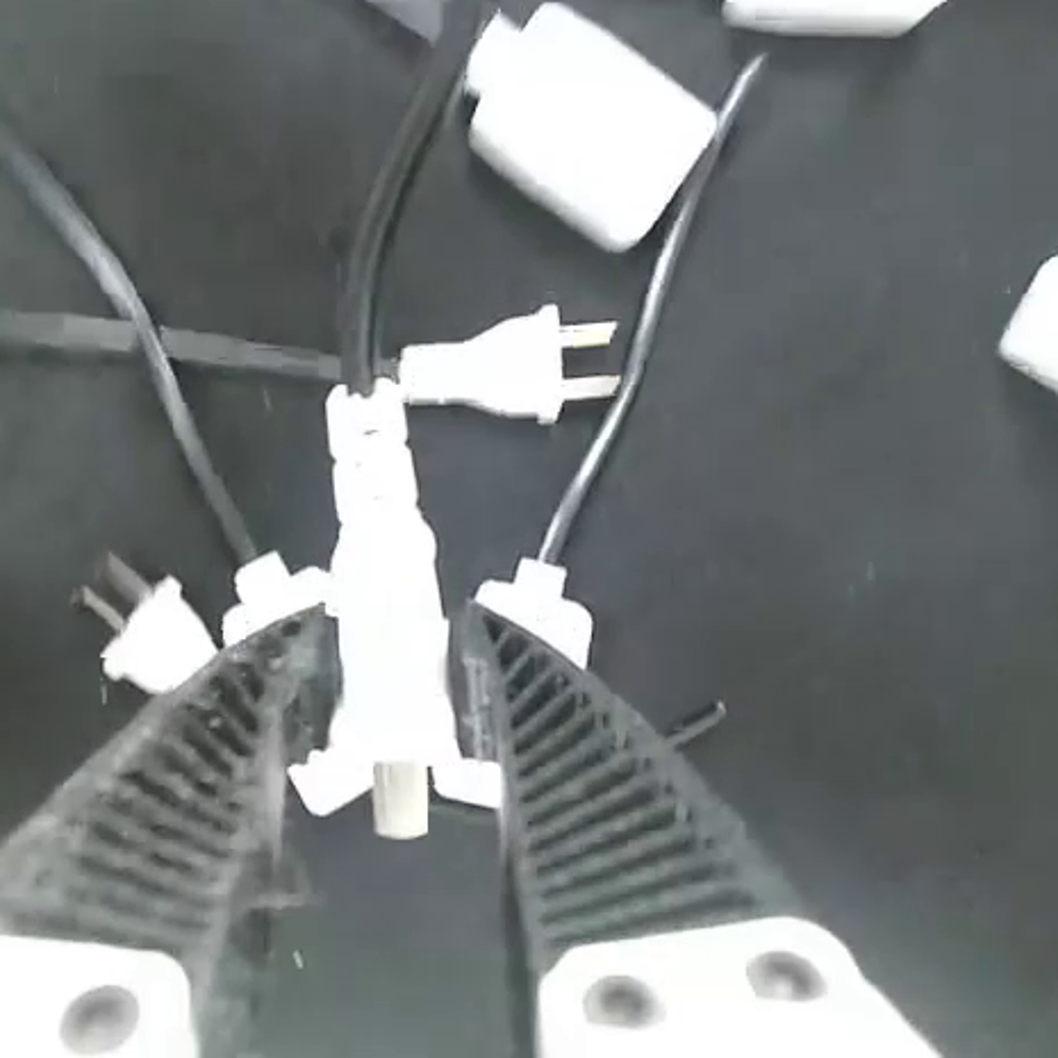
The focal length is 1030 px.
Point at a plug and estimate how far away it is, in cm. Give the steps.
Pixel: (506, 374)
Edges: (498, 324), (526, 416)
Size in pixels = sqrt((526 - 498)^2 + (416 - 324)^2) = 96 px
Real size: about 2.3 cm
Distance from the camera = focal length * real size / size in pixels = 1030 * 2.3 / 96 = 24.7 cm
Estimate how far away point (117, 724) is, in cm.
25.6
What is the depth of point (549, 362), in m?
0.254
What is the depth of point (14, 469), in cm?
25.2
